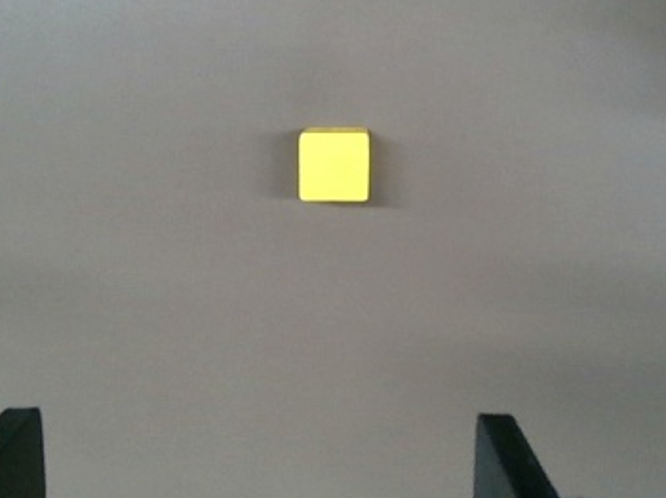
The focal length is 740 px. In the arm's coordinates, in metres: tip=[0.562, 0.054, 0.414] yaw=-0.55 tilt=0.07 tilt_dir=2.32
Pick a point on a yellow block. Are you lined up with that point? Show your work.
Yellow block: at (333, 168)
Going straight down, the gripper lands at: (331, 197)
Error right in the picture ≈ 0.001 m
Error up in the picture ≈ 0.021 m
Picture right, in the arm's axes = (cos(yaw), sin(yaw)) = (cos(-0.55), sin(-0.55)) = (0.853, -0.523)
Picture up, in the arm's axes = (-sin(yaw), cos(yaw)) = (0.523, 0.853)
Move = error right × picture right + error up × picture up = 0.001 × (0.853, -0.523) + 0.021 × (0.523, 0.853) = (0.012, 0.017) m
Target = tip + move = (0.562, 0.054) + (0.012, 0.017) = (0.574, 0.071) m
Distance to move = √(0.012² + 0.017²) = 0.021 m
Lined up (within 0.02 m)? 0.021 ≥ 0.02, so no
